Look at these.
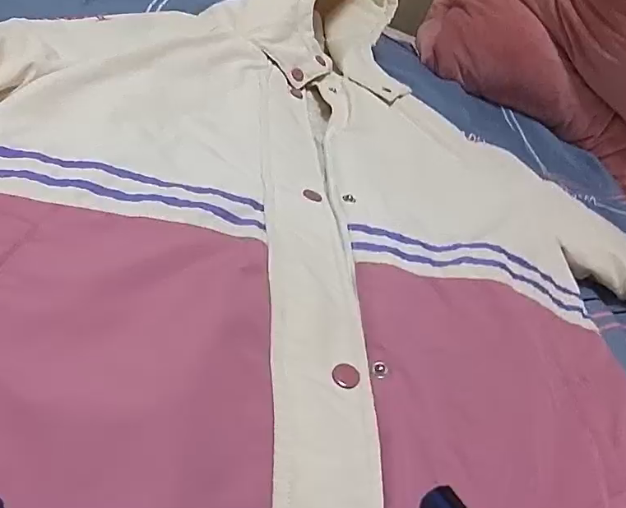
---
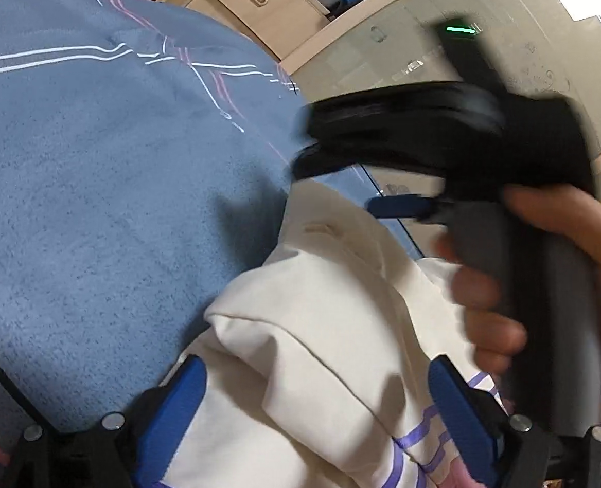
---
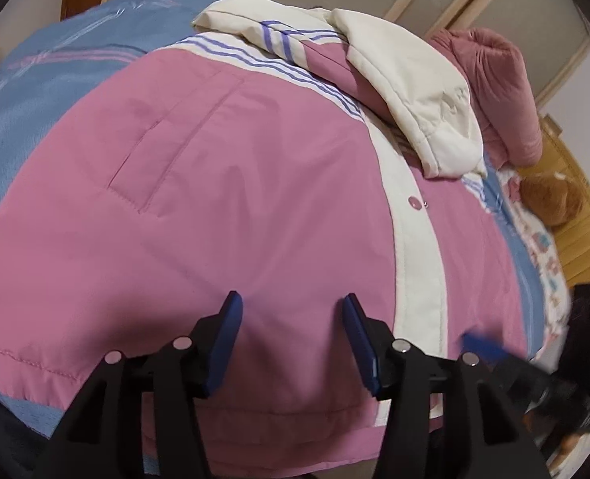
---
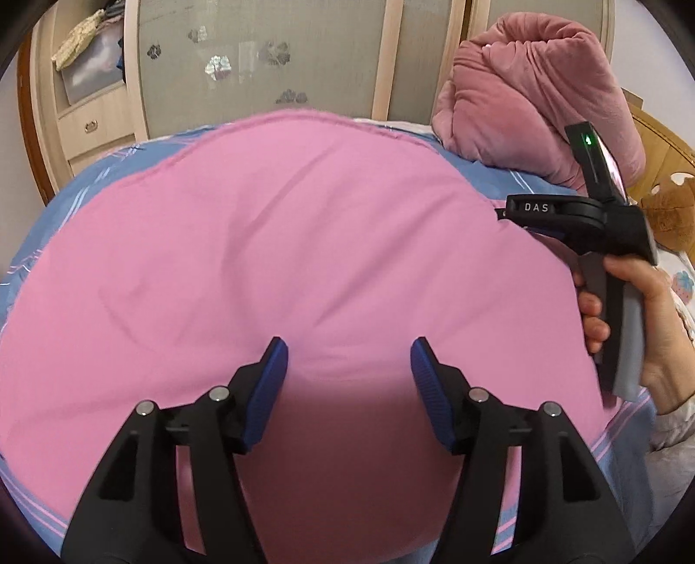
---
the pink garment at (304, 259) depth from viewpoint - 14 centimetres.
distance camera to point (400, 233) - 15 centimetres.
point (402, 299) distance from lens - 13 centimetres.
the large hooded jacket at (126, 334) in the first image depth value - 21 centimetres.
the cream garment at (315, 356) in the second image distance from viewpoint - 10 centimetres.
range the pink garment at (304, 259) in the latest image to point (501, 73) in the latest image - 65 centimetres.
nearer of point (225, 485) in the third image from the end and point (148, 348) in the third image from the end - Point (225, 485) in the third image from the end.
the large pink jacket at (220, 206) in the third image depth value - 13 centimetres.
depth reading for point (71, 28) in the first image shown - 40 centimetres.
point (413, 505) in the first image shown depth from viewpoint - 22 centimetres.
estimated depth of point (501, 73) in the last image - 40 centimetres.
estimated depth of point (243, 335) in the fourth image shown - 12 centimetres.
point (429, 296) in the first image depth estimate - 33 centimetres.
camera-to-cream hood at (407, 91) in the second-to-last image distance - 23 centimetres.
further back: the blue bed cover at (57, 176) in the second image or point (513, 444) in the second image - The blue bed cover at (57, 176) in the second image.
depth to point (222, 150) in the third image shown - 14 centimetres.
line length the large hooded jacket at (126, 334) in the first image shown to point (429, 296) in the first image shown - 20 centimetres.
